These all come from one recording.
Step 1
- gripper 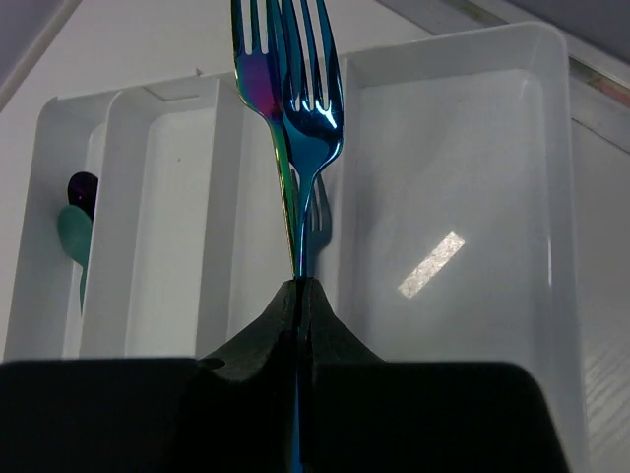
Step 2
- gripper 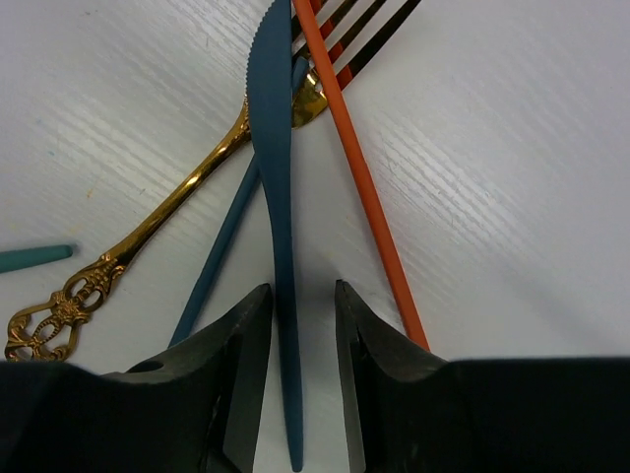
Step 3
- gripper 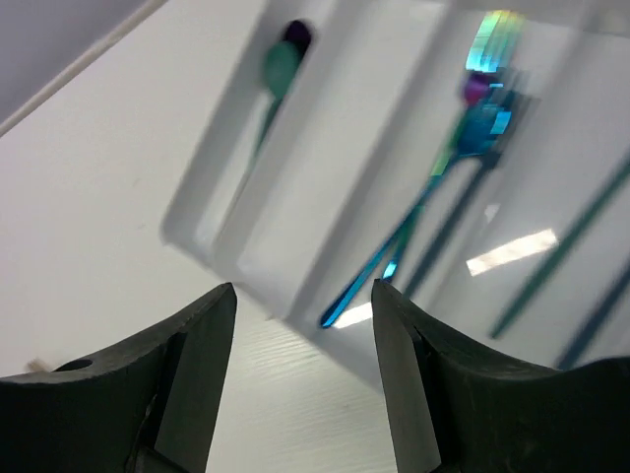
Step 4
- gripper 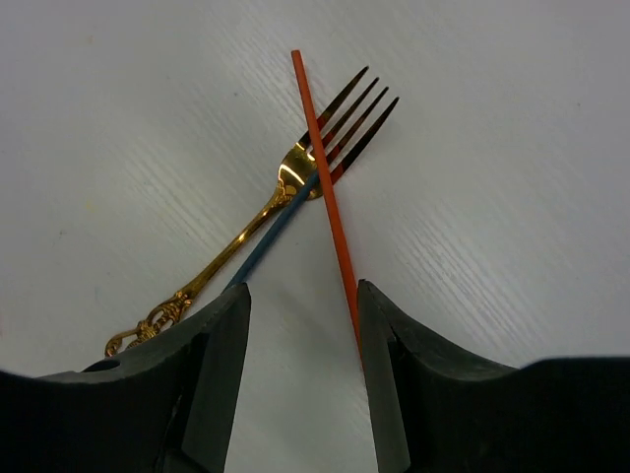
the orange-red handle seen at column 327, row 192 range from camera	18.3 cm
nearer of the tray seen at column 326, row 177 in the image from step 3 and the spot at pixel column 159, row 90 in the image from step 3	The tray seen at column 326, row 177 in the image from step 3
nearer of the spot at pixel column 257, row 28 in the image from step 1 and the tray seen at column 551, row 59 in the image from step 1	The spot at pixel column 257, row 28 in the image from step 1
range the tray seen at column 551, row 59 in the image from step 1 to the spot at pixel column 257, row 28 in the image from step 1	14.8 cm
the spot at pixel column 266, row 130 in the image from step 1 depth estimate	25.3 cm
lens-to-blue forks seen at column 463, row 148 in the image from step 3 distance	25.8 cm
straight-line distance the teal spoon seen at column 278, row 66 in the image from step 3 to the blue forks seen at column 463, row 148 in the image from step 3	16.5 cm
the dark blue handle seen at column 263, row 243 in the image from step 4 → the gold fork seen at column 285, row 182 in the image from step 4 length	3.1 cm
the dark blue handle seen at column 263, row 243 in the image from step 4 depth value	18.8 cm
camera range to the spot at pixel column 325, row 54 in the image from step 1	13.3 cm
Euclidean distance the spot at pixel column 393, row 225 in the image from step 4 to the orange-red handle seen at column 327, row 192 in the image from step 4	3.6 cm
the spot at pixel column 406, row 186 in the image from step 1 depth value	21.7 cm
